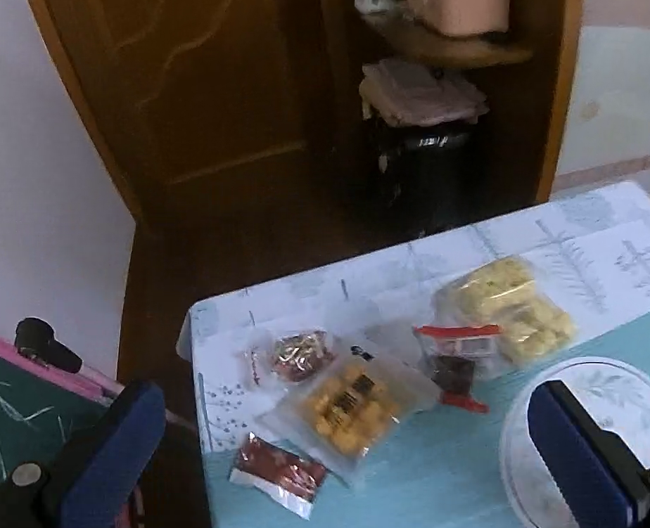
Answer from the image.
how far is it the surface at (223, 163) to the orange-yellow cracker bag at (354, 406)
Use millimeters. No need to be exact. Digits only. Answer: 1326
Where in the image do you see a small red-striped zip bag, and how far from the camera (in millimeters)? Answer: (457, 361), 397 millimetres
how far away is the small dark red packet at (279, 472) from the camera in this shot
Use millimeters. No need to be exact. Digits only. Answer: 358
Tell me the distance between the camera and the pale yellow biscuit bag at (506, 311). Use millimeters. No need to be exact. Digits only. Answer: 408
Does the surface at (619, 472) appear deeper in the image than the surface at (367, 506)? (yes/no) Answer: No
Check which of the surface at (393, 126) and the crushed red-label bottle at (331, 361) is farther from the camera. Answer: Crushed red-label bottle not found
